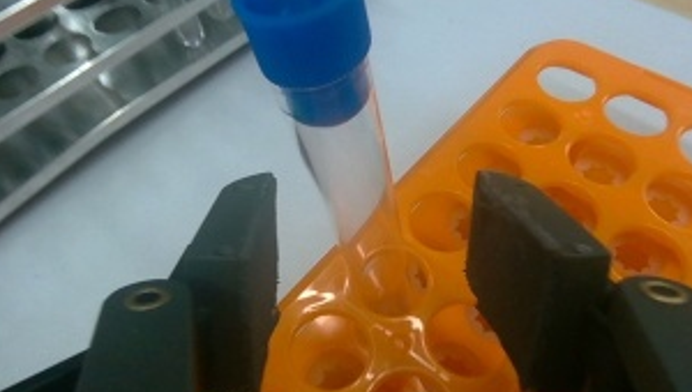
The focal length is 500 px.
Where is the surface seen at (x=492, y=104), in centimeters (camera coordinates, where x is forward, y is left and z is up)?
(15.6, -4.5, 2.8)

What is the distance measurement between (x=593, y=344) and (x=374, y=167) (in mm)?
43

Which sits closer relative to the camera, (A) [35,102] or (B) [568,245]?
(B) [568,245]

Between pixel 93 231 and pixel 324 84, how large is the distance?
164 millimetres

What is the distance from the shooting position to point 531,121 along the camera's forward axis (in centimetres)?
15.6

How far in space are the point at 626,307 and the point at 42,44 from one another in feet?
0.69

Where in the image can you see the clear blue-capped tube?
[331,104]

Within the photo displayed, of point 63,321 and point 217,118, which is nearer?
point 63,321

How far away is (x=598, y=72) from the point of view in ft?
0.53

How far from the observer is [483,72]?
0.774 ft

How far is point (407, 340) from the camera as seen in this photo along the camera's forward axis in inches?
4.47

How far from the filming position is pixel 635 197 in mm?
134

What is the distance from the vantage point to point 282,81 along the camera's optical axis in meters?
0.07

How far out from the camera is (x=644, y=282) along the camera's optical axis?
7.1cm

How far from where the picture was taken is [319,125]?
73mm

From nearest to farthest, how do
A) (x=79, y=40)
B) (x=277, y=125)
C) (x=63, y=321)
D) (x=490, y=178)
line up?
(x=490, y=178) → (x=63, y=321) → (x=79, y=40) → (x=277, y=125)

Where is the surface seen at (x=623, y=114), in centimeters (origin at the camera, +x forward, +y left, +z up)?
(16.9, -9.2, 2.7)

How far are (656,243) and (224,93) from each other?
0.18 metres
